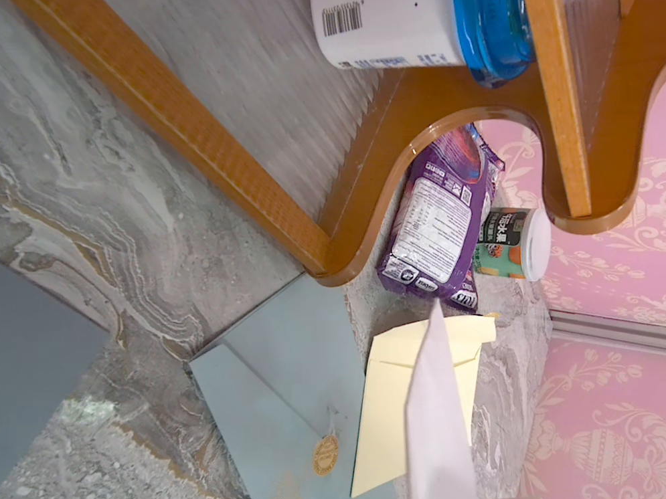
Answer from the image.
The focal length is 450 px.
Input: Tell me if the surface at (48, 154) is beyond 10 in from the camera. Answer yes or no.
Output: no
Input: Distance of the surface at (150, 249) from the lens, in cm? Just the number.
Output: 21.4
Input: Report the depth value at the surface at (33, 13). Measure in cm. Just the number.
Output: 16.3
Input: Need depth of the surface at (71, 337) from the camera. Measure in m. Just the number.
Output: 0.191
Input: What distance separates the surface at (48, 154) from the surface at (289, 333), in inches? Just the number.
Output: 5.4
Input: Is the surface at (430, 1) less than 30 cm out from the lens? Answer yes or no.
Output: yes
